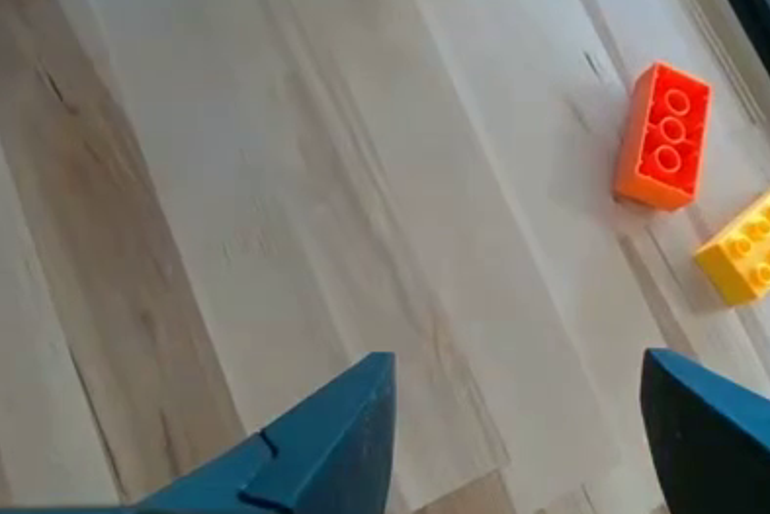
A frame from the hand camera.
Would reaching the orange-red three-stud brick at x=663, y=139 require the gripper fingertips to move farther than 11 centimetres in a straight line? -> Yep.
On screen, must the orange-red three-stud brick at x=663, y=139 move down or up to reach the yellow block at x=751, y=255? -> Down.
Would a 40 centimetres advance along the gripper axis move the fingertips beyond the level of the yellow block at x=751, y=255? -> Yep.
Say right or left: where is the yellow block at x=751, y=255 relative to the gripper jaws in the photo? -> Right.
